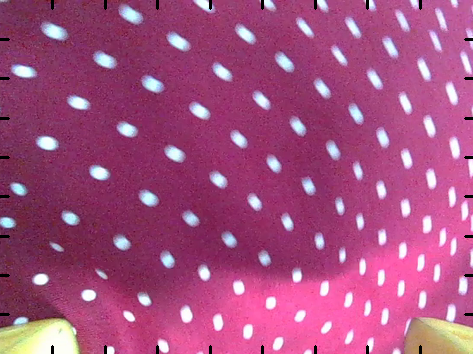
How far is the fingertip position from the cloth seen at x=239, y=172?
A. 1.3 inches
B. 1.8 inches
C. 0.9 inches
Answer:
B. 1.8 inches
